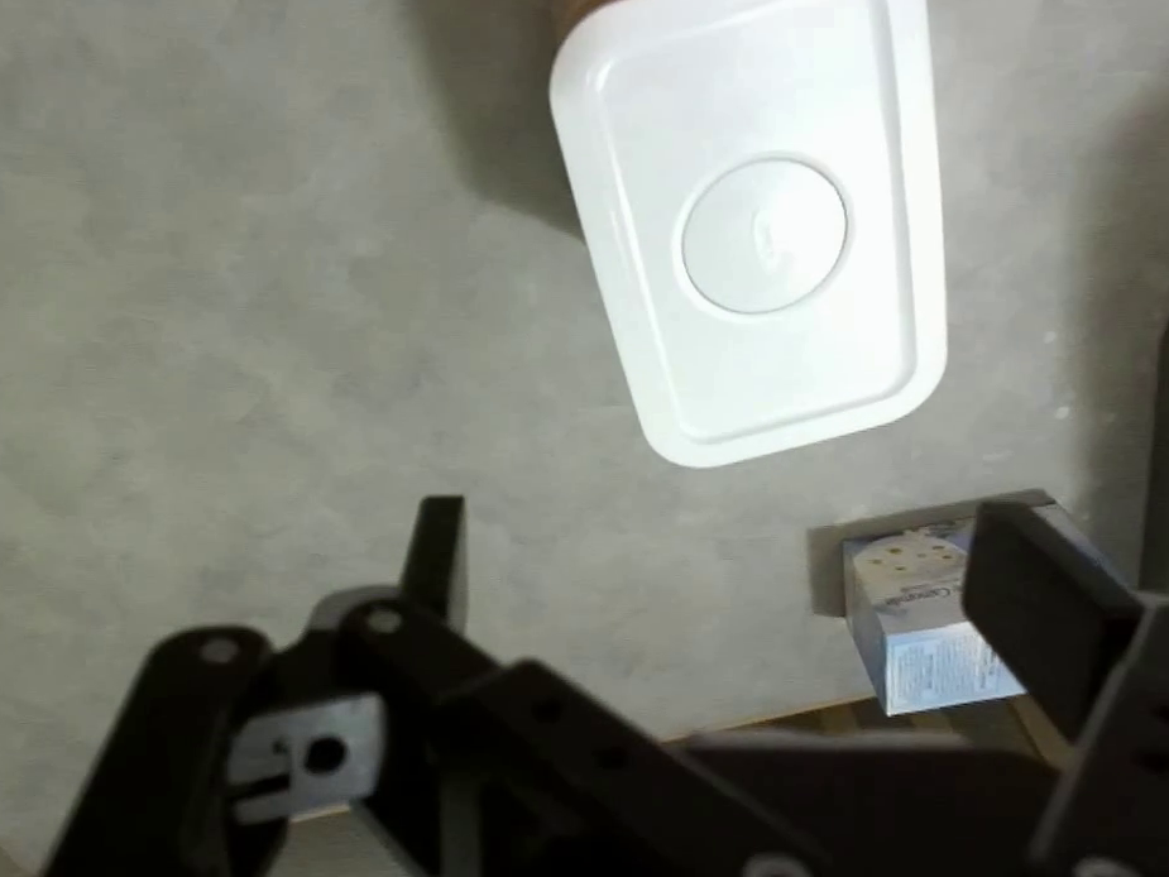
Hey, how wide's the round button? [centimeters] around 5.1 cm
